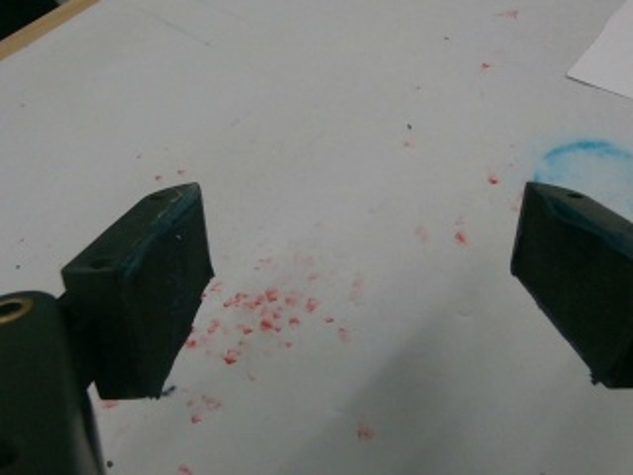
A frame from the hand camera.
Input: The spot at pixel (467, 343) and the spot at pixel (20, 127): which of them is farther from the lens?
Output: spot at pixel (20, 127)
Input: What's the z-distance of the spot at pixel (582, 365) from the camera? [meters] Leave out the unit.
Output: 0.122
Input: Tell me: the spot at pixel (266, 135) or the spot at pixel (572, 133), which is nearer the camera?
Output: spot at pixel (572, 133)
Input: I want to know how far the spot at pixel (503, 274) is from the camera. [meters] Leave out the unit.
Output: 0.143
